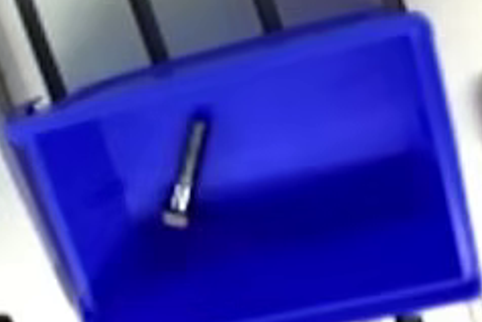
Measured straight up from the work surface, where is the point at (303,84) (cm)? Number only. 0.0
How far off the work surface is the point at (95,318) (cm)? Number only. 3.6
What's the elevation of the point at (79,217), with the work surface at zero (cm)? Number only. 1.9
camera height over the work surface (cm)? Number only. 31.6
